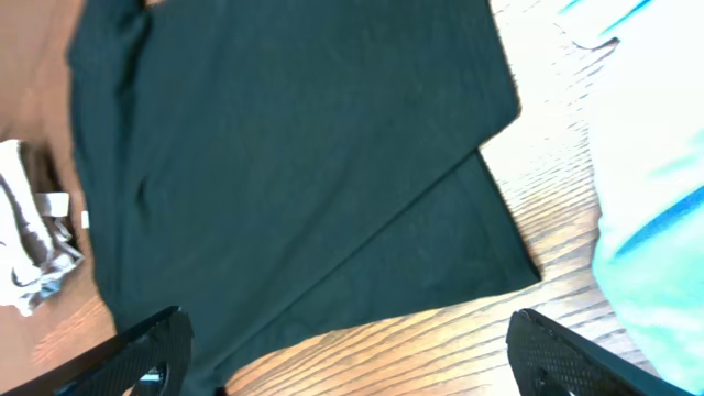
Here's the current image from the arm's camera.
(1) What's the lateral misalignment of the cloth located at (284, 120) relative to the jaws?
A. left 6cm B. right 6cm
Solution: A. left 6cm
(2) Find the depth of the cloth located at (284, 120).
A. 32cm B. 15cm
Solution: A. 32cm
